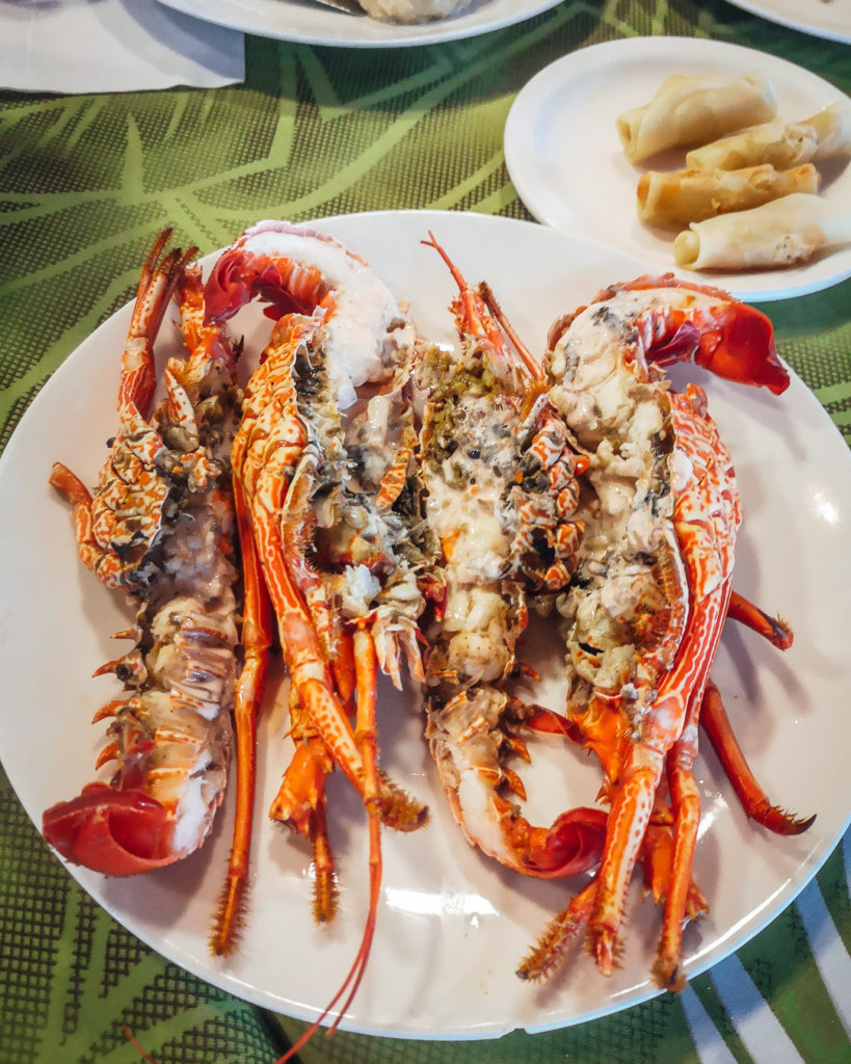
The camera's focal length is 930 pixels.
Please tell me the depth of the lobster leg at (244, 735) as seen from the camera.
30.4 cm
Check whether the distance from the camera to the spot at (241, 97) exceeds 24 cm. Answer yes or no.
Yes
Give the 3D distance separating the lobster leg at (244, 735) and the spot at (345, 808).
4.0 cm
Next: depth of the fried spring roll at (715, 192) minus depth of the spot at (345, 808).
12.8 cm
